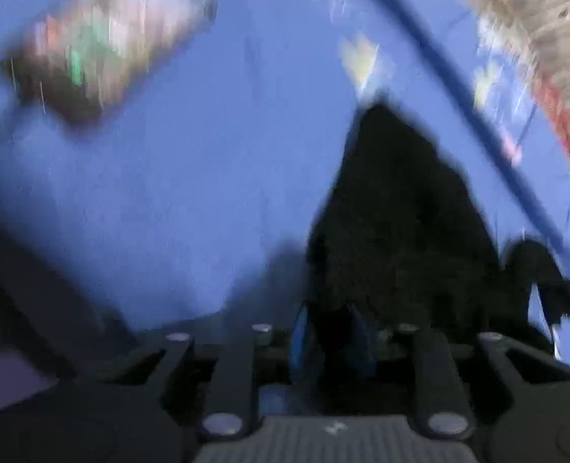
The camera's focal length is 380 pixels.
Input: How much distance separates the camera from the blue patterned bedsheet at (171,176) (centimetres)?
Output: Approximately 19 cm
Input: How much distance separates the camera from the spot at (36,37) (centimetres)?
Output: Approximately 15 cm
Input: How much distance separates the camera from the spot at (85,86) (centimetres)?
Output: Approximately 17 cm
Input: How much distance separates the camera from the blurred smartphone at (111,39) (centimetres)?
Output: Approximately 18 cm
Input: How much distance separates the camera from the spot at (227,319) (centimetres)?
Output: Approximately 19 cm
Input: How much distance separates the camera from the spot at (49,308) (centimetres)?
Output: Approximately 14 cm
